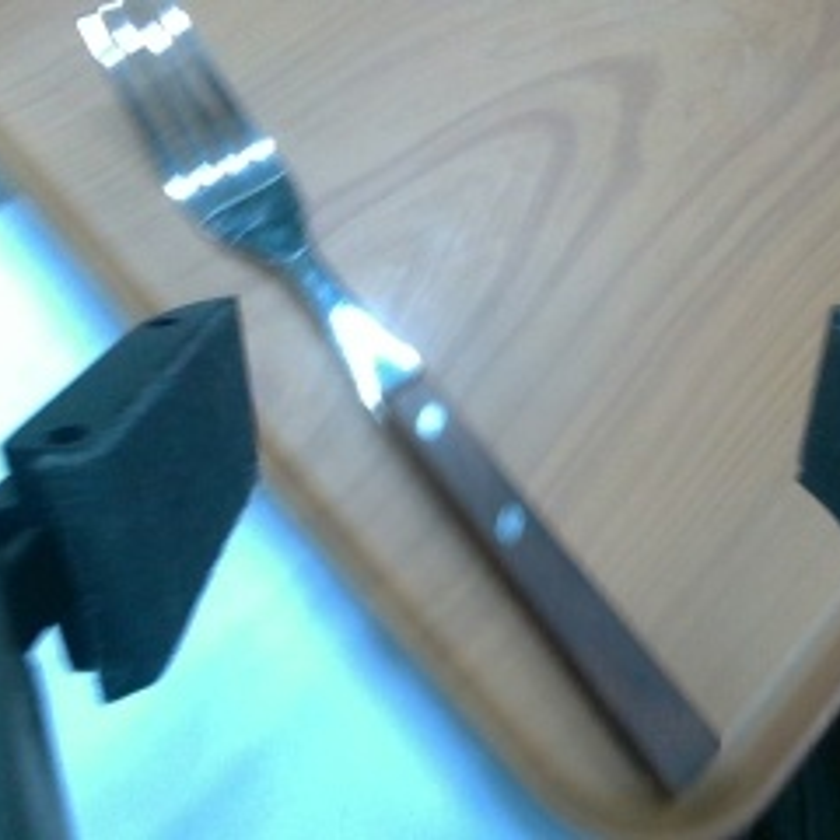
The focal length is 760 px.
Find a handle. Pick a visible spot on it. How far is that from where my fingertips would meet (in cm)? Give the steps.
Where the fingertips would meet: pixel (513, 387), depth ≈ 10.8 cm
Handle: pixel (663, 726), depth ≈ 15.6 cm
Forward = object depth − fingertip depth = 15.6 − 10.8 = 4.8 cm
Right of the fingertips ≈ 3.3 cm
Down from the fingertips ≈ 6.7 cm
Distance = √(forward² + right² + down²) = √(4.8² + 3.3² + 6.7²) = 8.9 cm
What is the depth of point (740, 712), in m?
0.161
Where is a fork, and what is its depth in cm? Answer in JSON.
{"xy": [218, 162], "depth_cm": 17.7}
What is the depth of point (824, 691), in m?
0.161
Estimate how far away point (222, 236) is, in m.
0.171
